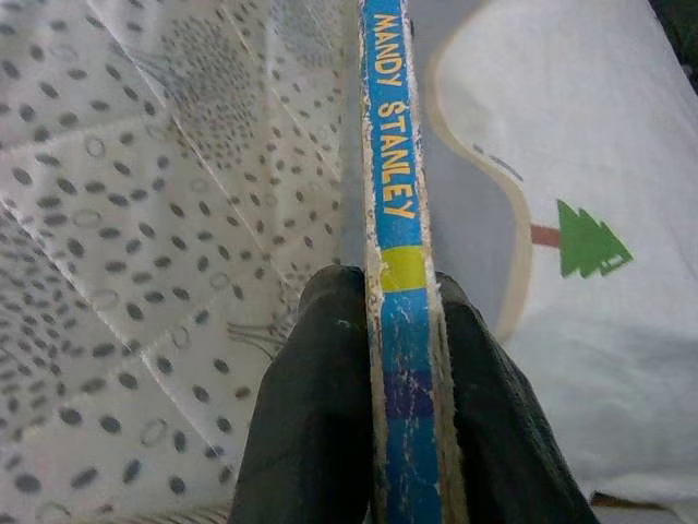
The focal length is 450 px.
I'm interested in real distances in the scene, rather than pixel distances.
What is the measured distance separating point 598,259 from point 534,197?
0.046m

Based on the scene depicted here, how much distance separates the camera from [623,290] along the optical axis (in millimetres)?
233

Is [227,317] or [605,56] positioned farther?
[605,56]

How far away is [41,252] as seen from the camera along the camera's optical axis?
0.597 ft

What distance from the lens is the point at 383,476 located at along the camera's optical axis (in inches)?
2.31

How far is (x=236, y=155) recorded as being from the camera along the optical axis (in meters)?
0.270

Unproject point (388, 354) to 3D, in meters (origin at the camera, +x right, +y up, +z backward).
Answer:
(0.005, -0.013, -0.063)

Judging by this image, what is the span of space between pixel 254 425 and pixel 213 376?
15.9 cm

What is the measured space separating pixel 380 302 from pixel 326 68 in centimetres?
34.5

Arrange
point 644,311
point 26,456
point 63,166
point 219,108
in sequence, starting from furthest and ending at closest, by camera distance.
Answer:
point 219,108, point 644,311, point 63,166, point 26,456

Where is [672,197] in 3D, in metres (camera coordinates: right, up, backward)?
(0.189, 0.038, -0.260)

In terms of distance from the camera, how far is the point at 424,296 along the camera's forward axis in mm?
66

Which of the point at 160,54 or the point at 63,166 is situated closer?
the point at 63,166

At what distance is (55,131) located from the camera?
202mm

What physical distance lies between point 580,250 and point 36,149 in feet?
0.868

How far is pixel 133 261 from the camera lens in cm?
20.4

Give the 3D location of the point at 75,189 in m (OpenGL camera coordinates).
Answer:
(-0.124, 0.032, -0.199)

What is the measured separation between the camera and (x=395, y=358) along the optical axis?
0.063m

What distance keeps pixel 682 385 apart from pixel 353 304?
0.256m

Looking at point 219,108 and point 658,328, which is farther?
point 219,108

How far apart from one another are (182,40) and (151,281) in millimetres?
159

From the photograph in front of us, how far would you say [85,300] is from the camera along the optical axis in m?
0.186

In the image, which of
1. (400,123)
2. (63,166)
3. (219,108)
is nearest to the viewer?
(400,123)
